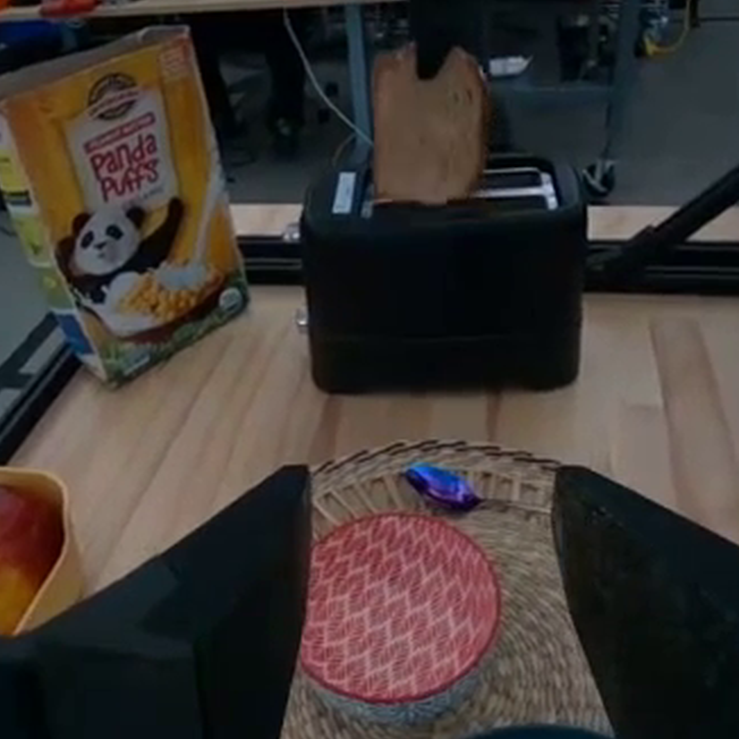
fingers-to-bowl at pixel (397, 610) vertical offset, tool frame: 7.7 inches down
